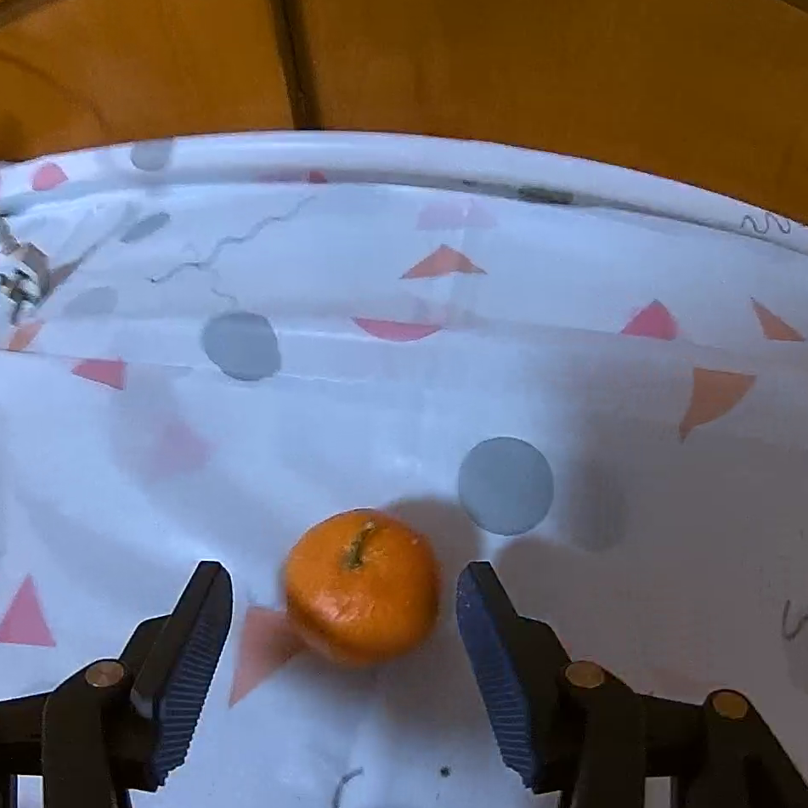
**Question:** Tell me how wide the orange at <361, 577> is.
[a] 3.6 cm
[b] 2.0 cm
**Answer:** a

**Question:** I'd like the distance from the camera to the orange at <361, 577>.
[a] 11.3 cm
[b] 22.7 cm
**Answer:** a

